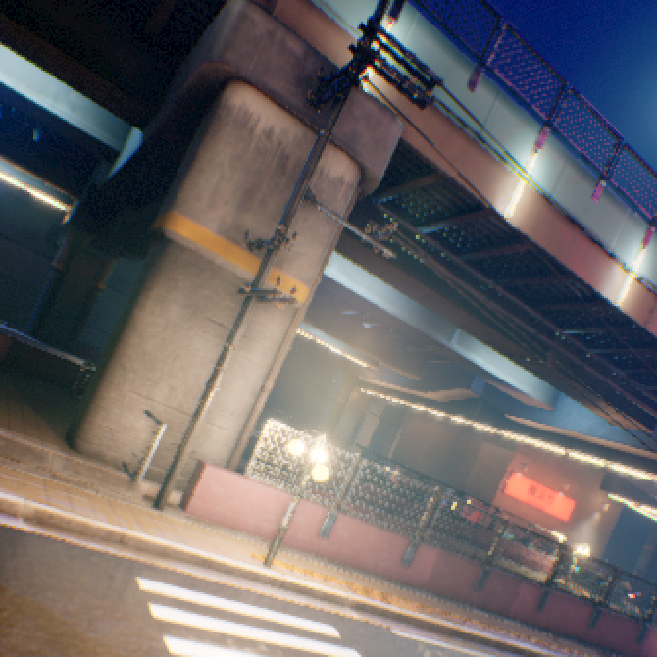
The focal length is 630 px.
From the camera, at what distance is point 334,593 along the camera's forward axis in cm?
1024

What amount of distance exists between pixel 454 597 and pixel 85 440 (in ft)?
29.7

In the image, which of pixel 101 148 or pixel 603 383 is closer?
pixel 101 148

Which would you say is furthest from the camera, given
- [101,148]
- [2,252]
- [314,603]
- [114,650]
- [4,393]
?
[2,252]

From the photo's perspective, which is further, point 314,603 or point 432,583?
point 432,583

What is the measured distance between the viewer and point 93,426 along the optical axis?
38.9 feet

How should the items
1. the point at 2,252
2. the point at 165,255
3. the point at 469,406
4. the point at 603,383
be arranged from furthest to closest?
the point at 2,252, the point at 469,406, the point at 603,383, the point at 165,255

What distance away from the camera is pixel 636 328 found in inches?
784

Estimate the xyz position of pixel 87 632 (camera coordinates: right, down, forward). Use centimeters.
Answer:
(-233, 294, 570)

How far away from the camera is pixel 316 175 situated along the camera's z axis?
1358cm

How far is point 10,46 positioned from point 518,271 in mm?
15057

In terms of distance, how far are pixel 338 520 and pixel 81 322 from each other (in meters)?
32.6

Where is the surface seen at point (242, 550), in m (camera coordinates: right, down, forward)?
(-1.49, 3.87, 10.43)

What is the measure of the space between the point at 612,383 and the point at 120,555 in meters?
21.3

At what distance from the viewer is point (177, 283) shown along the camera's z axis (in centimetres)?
1244

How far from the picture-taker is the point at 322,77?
1344 centimetres

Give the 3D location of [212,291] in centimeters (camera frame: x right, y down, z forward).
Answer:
(-230, -66, 1276)

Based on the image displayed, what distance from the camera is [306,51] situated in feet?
43.5

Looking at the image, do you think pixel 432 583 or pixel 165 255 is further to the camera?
pixel 432 583

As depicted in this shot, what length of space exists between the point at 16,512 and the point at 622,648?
56.4 ft

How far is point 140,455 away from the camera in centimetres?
1224

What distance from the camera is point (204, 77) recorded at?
512 inches

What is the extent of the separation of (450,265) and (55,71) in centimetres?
1205
